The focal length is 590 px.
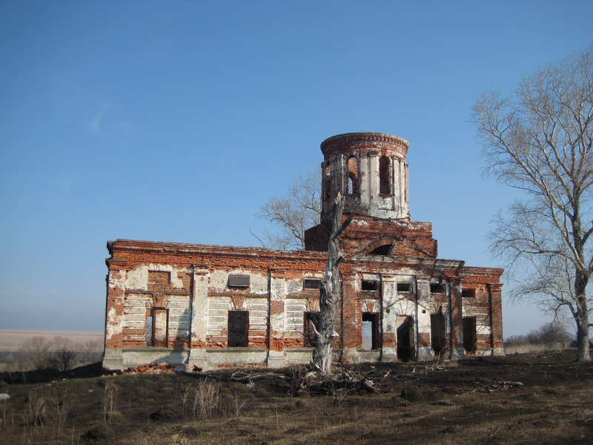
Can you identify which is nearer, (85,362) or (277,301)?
(277,301)

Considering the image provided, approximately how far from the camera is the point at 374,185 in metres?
23.8

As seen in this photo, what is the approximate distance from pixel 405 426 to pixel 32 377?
14935 millimetres

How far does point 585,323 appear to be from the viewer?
21.2 meters

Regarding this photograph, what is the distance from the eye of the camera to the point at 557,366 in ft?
65.6

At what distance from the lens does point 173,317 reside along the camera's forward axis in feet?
65.2

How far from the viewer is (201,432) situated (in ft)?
34.8

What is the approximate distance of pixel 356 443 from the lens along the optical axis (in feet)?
31.5

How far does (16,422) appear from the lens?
455 inches

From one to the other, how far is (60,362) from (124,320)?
8288 millimetres

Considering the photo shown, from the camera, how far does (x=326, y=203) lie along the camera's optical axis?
24594mm

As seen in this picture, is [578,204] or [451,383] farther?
[578,204]

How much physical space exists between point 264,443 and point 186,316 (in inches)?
425

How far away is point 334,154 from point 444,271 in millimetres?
6552

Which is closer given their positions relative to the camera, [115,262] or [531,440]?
[531,440]

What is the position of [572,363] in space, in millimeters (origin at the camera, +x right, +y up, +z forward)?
(9736, -4979, 20656)

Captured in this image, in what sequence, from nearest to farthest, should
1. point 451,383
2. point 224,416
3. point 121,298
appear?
point 224,416 < point 451,383 < point 121,298

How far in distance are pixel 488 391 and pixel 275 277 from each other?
8955mm

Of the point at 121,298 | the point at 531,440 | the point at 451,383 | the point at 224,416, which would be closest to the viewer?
the point at 531,440

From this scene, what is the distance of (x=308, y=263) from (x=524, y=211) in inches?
327

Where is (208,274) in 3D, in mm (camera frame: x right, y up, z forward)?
(-3069, -1800, 20469)

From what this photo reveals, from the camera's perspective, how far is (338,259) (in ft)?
57.8

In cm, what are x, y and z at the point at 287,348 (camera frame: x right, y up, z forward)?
(-33, -451, 2103)
